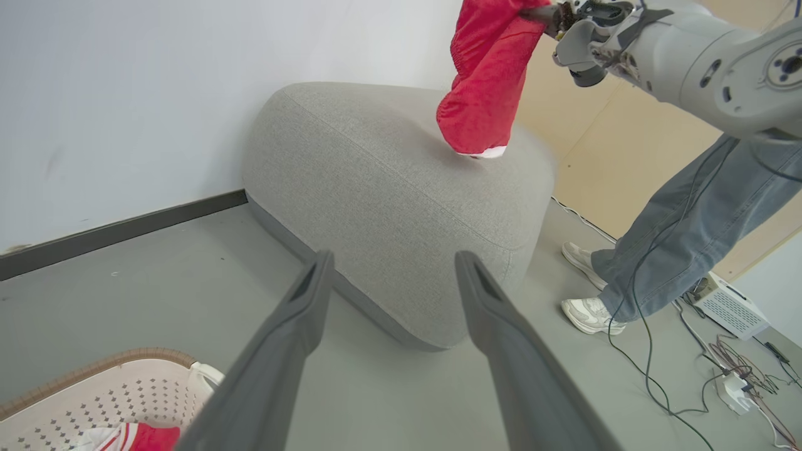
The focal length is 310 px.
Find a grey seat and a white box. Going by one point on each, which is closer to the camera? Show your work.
Grey seat: at (388, 176), depth ≈ 47.5 cm
White box: at (730, 306), depth ≈ 140.7 cm
Depths: 47.5 < 140.7
Answer: grey seat
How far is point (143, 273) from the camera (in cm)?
52.1
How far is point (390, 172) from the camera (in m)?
0.475
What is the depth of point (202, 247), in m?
0.612
